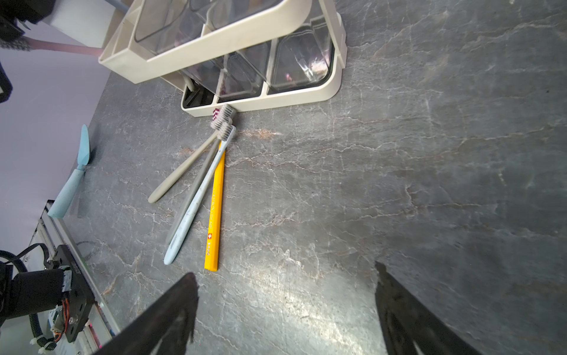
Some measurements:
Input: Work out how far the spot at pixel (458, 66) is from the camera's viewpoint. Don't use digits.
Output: Six inches.
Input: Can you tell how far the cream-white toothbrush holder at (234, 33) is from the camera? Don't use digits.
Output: Five inches.
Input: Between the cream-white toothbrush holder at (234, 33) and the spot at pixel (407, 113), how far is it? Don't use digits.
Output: Six inches.
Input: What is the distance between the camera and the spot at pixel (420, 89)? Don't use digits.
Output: Six inches.
